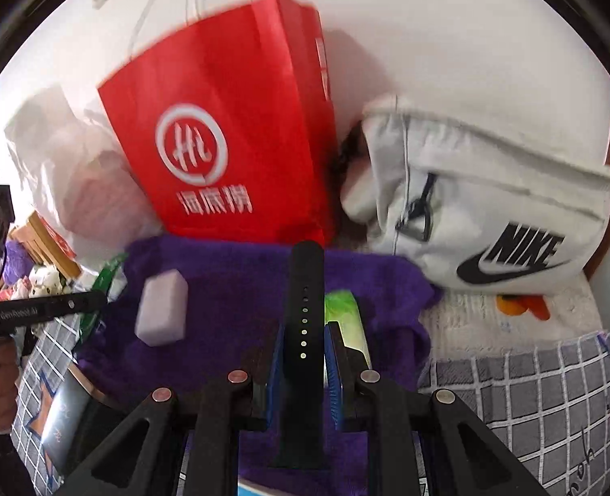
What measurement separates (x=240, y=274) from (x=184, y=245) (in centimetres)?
9.4

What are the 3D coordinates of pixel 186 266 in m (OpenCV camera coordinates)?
(-0.154, 0.022, 0.299)

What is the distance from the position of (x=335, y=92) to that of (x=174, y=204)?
9.22 inches

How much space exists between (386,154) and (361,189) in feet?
0.159

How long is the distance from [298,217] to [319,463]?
20.4cm

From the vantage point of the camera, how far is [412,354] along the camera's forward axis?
0.523ft

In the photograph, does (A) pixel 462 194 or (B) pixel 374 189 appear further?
(B) pixel 374 189

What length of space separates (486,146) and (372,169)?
0.105 meters

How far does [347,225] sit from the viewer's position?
1.039 ft

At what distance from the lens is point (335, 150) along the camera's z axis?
0.870 feet

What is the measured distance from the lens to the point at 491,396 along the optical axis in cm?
13.8

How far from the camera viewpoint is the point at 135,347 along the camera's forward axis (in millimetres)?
222

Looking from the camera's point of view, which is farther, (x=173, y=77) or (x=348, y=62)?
(x=348, y=62)

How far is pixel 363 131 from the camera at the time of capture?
200mm

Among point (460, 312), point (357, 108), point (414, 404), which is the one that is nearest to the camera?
point (414, 404)

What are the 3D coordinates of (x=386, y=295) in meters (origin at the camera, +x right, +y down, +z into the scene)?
(0.071, 0.041, 0.205)

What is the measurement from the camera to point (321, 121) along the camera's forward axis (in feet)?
0.702

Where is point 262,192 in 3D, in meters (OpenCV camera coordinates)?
(-0.039, -0.053, 0.227)

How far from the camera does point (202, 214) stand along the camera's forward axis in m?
0.268

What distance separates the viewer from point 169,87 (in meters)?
0.163

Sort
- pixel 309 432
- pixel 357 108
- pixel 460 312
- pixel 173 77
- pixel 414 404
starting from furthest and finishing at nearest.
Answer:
pixel 357 108 > pixel 460 312 > pixel 173 77 > pixel 309 432 > pixel 414 404

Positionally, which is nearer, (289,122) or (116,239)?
(289,122)

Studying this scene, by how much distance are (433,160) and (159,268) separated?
34.3 cm
